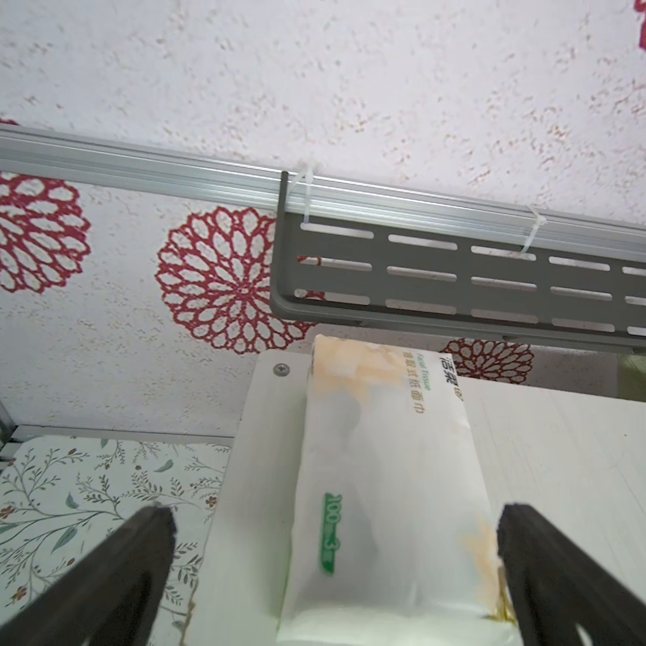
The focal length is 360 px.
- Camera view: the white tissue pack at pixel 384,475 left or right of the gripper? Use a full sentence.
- The lateral correction needed for the white tissue pack at pixel 384,475 is to the right.
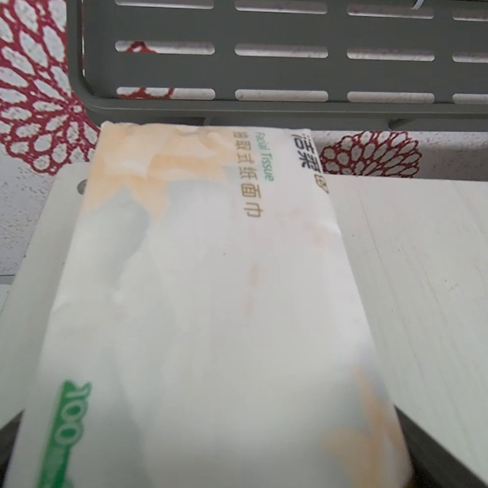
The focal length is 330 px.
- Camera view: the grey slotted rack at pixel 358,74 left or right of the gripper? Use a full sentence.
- The lateral correction needed for the grey slotted rack at pixel 358,74 is to the right.
